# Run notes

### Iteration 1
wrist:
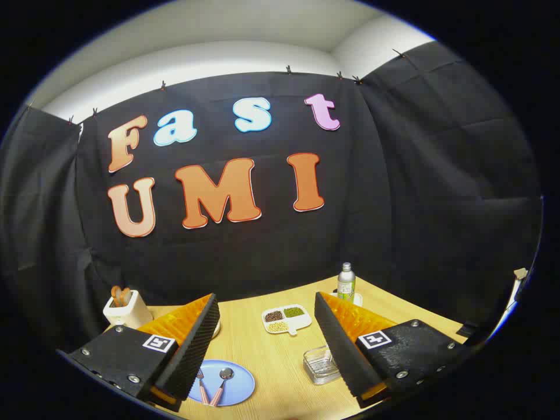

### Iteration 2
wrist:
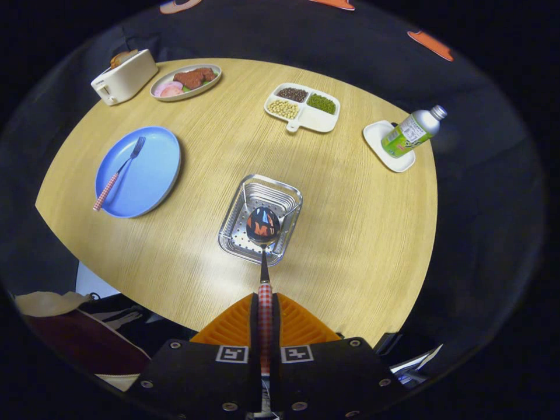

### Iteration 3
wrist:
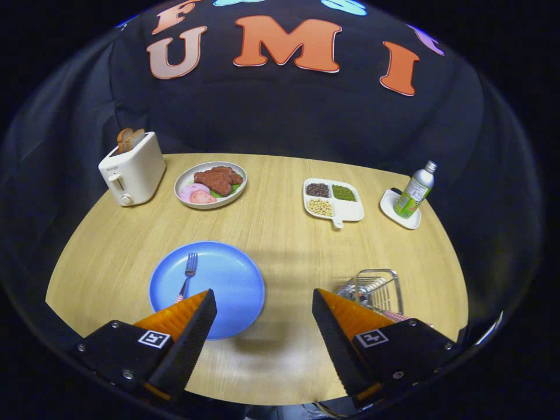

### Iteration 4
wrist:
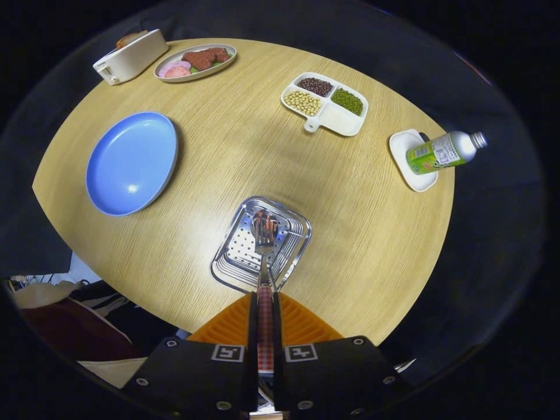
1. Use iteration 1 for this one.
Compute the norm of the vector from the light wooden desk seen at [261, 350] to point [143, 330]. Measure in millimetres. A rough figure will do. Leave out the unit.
496
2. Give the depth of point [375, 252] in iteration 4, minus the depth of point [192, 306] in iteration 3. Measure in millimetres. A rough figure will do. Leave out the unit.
189
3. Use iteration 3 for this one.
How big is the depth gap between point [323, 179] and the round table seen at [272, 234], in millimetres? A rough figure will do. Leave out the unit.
180
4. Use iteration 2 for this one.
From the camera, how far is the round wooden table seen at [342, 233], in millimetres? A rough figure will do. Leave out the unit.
312
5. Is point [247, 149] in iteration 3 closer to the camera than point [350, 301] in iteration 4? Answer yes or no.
No
